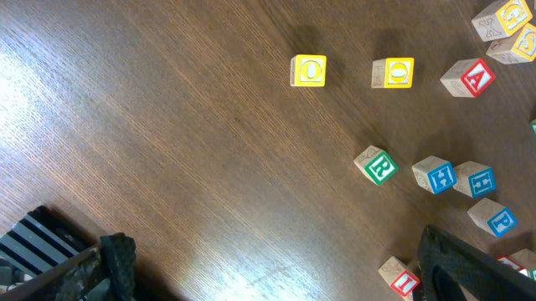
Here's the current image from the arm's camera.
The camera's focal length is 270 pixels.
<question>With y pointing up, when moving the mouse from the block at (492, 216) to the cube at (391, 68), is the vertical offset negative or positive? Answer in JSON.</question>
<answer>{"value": "positive"}</answer>
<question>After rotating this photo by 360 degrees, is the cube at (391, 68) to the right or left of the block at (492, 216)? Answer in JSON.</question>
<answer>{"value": "left"}</answer>
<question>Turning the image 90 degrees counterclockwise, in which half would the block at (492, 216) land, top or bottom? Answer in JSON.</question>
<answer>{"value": "top"}</answer>
